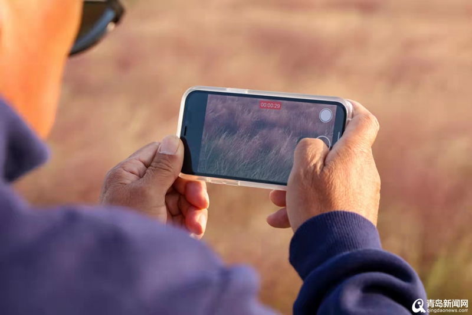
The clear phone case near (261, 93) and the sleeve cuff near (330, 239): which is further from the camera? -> clear phone case
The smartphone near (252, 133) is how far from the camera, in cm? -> 67.8
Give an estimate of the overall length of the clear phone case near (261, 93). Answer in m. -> 0.161
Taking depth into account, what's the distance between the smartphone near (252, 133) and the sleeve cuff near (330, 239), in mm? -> 161
